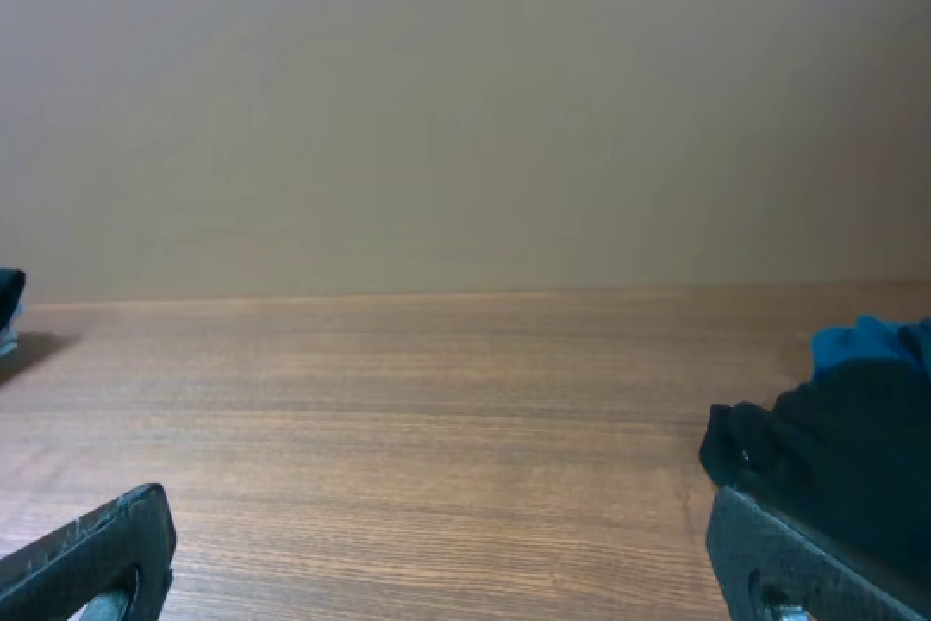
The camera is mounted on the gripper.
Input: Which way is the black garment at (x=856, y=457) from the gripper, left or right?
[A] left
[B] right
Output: [B] right
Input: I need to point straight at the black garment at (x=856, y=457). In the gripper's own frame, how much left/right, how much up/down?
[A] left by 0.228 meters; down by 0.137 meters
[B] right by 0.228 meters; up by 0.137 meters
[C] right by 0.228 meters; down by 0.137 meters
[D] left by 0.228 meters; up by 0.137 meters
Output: [C] right by 0.228 meters; down by 0.137 meters
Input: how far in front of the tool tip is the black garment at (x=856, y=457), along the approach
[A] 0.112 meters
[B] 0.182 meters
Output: [B] 0.182 meters
